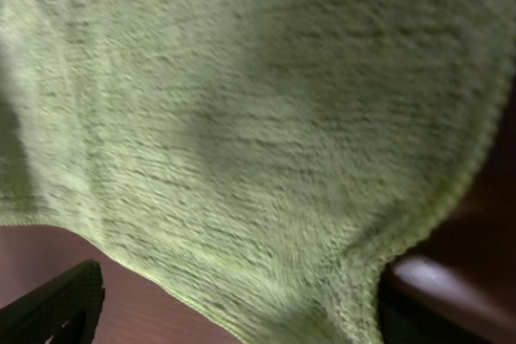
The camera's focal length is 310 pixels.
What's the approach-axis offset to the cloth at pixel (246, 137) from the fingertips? Approx. 1.0 inches.
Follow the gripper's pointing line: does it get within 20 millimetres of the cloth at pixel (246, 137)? No.
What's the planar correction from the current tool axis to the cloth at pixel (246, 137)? 0.3 inches to the right; 1.5 inches up.
